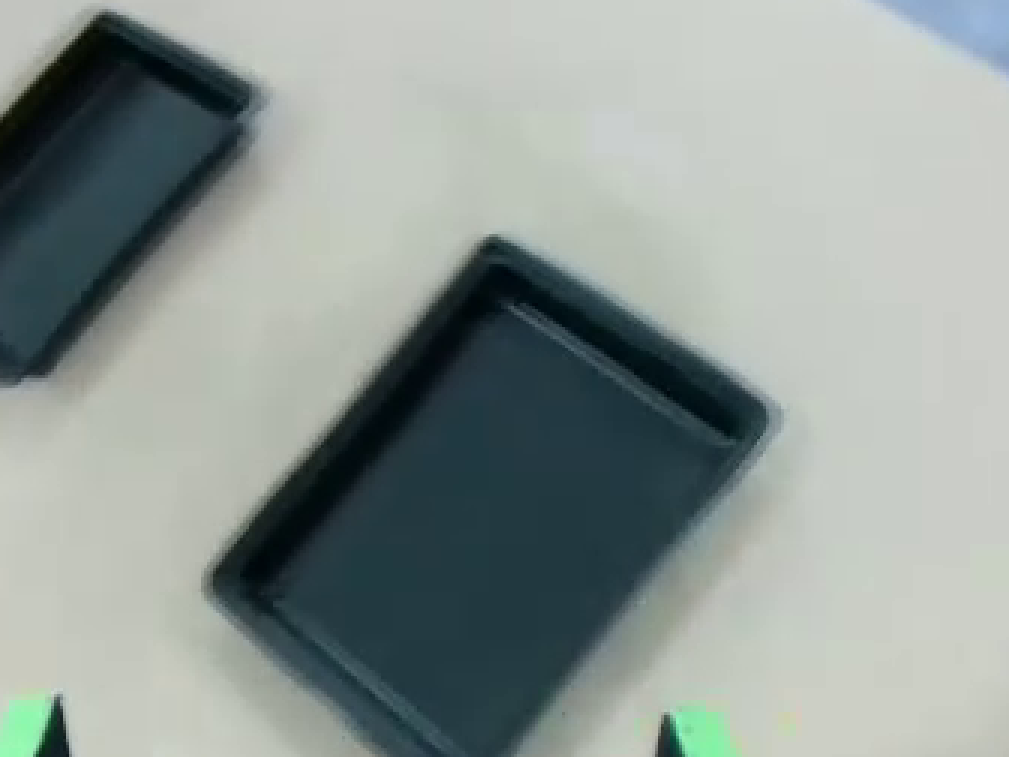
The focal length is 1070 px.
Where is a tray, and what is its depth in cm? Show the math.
Pixel: (460, 536)
Endpoints: (333, 701), (634, 318)
Span in the image = sqrt((634 - 333)^2 + (701 - 318)^2) = 487 px
Physical span ≈ 18.7 cm
Depth = focal length * physical span / span in the image = 1070 * 18.7 / 487 = 41.1 cm
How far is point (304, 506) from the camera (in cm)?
42.8
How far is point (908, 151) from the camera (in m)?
0.43
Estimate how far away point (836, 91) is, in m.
0.45
